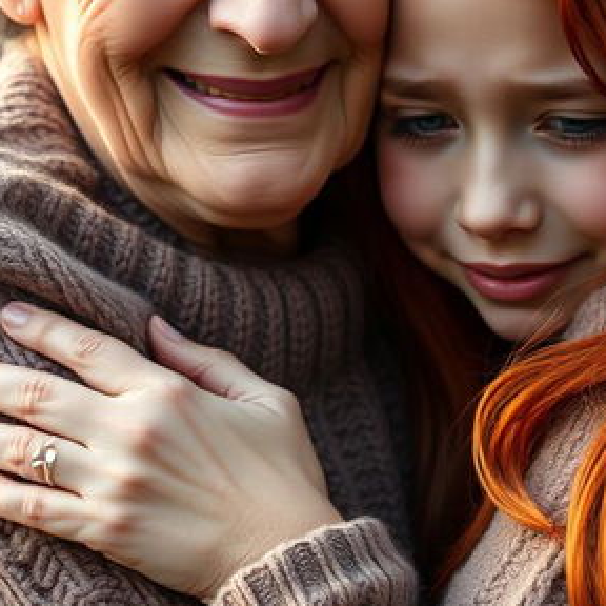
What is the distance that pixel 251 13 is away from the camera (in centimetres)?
239

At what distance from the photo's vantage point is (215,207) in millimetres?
2552

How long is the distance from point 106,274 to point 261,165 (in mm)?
248

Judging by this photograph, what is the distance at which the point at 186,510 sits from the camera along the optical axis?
2327 millimetres

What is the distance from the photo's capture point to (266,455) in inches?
95.1

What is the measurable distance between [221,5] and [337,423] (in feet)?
2.10

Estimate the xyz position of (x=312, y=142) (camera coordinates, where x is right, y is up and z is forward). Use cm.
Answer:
(1, 21, 255)

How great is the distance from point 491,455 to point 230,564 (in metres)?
0.37

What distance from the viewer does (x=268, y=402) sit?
250 centimetres

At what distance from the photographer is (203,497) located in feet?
7.66

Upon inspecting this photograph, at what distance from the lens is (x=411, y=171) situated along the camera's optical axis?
2.59 meters

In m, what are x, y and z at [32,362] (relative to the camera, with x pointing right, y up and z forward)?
(-0.32, -0.07, 2.38)

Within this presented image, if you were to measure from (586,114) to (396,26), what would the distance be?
0.90ft

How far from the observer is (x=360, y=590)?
90.3 inches

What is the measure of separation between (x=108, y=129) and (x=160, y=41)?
0.53ft

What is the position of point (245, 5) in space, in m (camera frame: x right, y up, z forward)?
(-0.07, 0.36, 2.39)

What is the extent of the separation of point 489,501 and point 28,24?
2.96ft

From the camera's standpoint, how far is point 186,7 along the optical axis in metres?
2.45
